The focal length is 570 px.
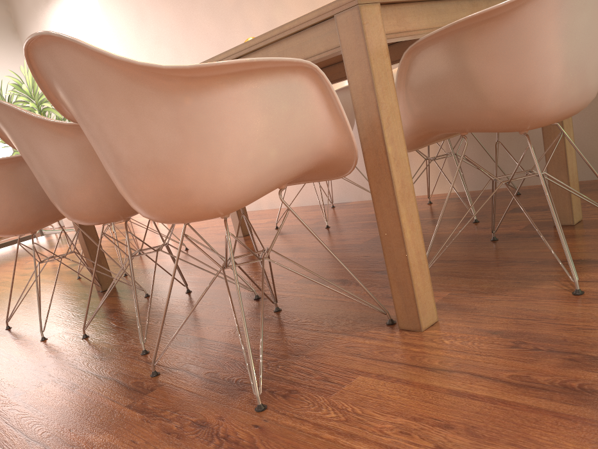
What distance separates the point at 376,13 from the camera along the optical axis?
1335 millimetres

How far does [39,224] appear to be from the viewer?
2.34m

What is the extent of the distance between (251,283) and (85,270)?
1.84 m

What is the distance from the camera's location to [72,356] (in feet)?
6.35

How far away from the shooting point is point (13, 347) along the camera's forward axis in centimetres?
225

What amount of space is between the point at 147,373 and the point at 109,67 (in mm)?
868

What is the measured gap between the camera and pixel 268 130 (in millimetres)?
1252

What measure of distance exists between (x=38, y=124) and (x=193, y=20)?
3.07 m

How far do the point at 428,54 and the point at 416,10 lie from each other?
11 centimetres

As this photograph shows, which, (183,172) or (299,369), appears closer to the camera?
(183,172)

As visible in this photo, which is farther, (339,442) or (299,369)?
(299,369)

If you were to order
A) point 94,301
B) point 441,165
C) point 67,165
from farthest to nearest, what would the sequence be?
point 441,165
point 94,301
point 67,165

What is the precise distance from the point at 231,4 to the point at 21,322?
2.62 metres

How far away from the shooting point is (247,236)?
11.5 ft

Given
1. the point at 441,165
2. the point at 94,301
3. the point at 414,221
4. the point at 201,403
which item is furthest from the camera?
the point at 441,165

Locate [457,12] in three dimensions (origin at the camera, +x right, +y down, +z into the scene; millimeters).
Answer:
(425, -561, 1585)

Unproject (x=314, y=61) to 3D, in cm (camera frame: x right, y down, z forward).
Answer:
(4, -40, 147)

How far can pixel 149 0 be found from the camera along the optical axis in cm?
485

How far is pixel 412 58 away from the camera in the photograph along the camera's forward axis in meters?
1.54

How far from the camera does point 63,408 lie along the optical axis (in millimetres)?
1491

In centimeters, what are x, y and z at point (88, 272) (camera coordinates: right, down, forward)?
(-135, 31, 363)

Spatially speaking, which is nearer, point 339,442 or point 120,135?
point 339,442

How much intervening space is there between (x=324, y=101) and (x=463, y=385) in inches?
27.3
